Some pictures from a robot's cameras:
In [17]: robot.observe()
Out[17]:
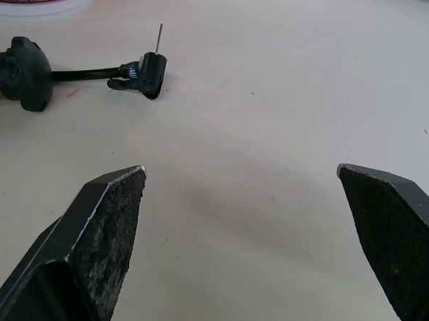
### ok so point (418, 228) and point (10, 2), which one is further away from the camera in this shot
Point (10, 2).

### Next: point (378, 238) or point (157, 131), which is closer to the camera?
That would be point (378, 238).

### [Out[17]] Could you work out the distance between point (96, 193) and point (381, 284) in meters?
Just about 0.081 meters.

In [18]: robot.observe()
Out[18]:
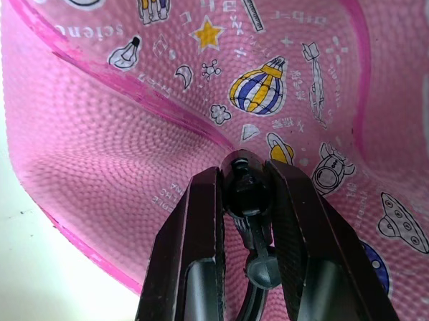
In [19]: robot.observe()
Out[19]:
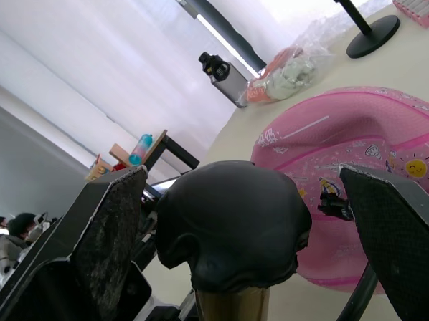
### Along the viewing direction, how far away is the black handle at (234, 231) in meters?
The camera is 0.079 meters from the black handle at (234, 231).

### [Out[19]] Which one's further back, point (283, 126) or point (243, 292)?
Point (283, 126) lies farther out.

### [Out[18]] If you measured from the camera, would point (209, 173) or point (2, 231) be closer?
The closer one is point (209, 173).

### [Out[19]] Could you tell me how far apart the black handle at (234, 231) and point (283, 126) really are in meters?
About 0.185 meters apart.

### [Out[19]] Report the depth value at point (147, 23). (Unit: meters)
I'd estimate 1.157 meters.

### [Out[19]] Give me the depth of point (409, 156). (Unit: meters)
0.163 meters, roughly.

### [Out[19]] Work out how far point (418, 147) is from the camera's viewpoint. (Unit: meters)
Close to 0.160 meters.

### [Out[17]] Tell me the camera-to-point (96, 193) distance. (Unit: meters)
Somewhere near 0.071 meters.

